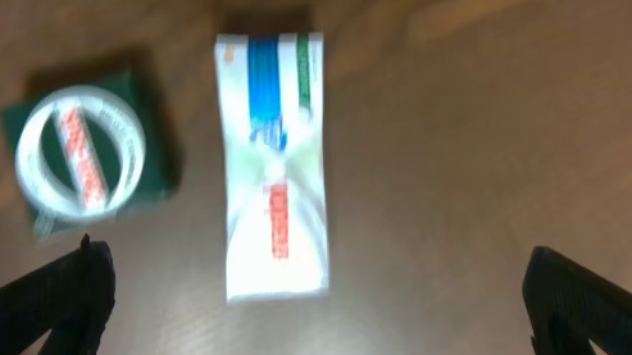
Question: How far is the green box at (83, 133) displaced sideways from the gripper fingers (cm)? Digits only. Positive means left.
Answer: 10.7

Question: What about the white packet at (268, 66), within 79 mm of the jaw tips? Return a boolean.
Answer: false

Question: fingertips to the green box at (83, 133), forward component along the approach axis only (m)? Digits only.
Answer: 0.097

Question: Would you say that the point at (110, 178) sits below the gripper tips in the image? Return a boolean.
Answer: false

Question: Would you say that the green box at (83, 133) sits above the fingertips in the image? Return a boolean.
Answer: true

